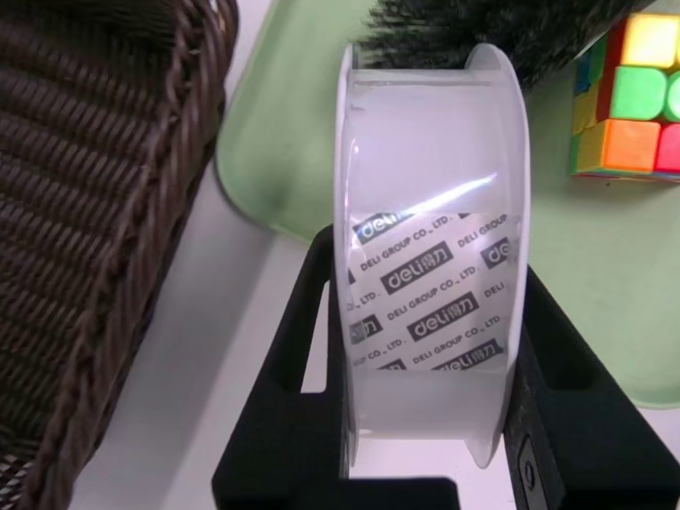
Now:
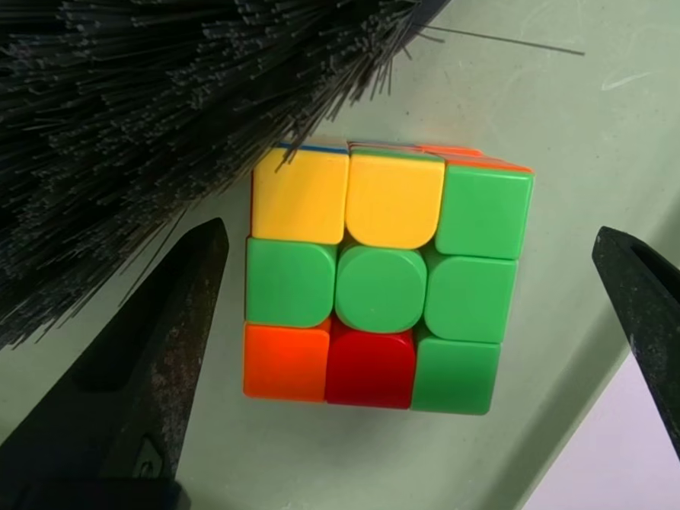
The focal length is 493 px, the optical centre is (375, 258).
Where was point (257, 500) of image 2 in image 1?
hidden
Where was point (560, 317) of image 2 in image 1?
out of view
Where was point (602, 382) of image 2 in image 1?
out of view
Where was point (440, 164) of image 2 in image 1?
out of view
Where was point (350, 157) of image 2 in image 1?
out of view
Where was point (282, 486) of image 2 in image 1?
hidden
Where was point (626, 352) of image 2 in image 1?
out of view
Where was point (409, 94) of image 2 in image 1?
hidden
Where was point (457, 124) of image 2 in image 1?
out of view
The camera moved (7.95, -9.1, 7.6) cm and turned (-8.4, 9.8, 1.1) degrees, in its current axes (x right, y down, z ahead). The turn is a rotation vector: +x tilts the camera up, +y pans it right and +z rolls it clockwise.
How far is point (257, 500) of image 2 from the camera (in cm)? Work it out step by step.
Match in image 1: hidden, so can't triangulate
Depth ≈ 18.0 cm
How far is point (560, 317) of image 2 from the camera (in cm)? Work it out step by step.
Match in image 1: out of view, so can't triangulate
Depth ≈ 16.5 cm
